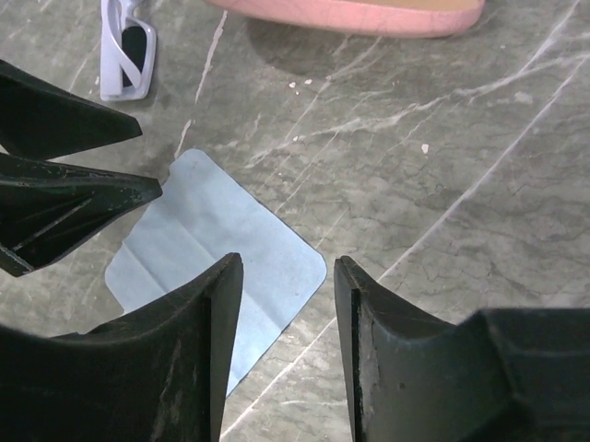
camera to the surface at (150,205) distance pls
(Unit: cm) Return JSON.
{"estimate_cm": 26.9}
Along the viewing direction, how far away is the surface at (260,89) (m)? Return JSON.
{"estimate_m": 0.242}
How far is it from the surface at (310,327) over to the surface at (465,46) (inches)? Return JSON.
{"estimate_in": 7.3}
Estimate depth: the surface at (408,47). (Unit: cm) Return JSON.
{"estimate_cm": 20.9}
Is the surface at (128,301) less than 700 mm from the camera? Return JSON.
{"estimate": true}
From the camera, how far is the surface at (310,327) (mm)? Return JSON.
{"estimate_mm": 223}
